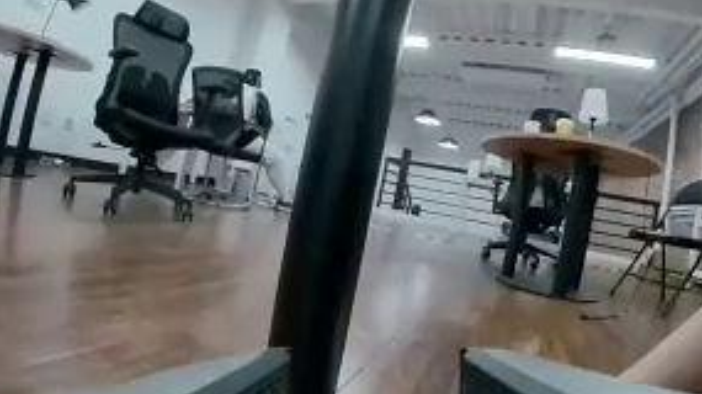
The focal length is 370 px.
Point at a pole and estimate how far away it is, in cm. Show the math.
Pixel: (353, 109)
Endpoints: (315, 109), (388, 123)
Size in pixels = √((388 − 315)² + (123 − 109)²) = 74 px
Physical size ≈ 4.3 cm
Distance = focal length × physical size ÷ size in pixels = 370 × 4.3 ÷ 74 = 21.5 cm
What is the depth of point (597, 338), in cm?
105.2
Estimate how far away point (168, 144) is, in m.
1.603
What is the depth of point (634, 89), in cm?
497.6
